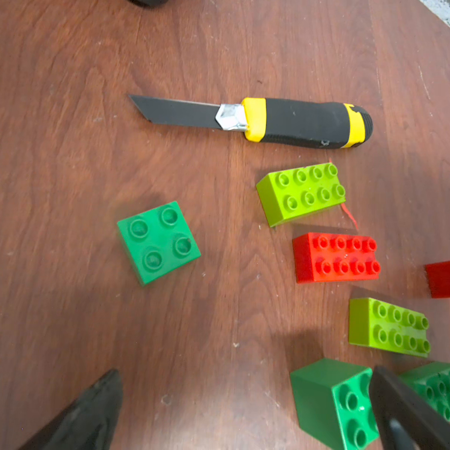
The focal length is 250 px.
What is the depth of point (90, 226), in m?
0.133
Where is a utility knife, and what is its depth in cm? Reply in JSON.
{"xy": [303, 123], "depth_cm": 19.9}
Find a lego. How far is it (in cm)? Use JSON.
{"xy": [335, 257], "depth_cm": 17.8}
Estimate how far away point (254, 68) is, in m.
0.211
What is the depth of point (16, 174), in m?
0.124
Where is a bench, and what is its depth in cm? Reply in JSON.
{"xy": [10, 156], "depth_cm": 12.5}
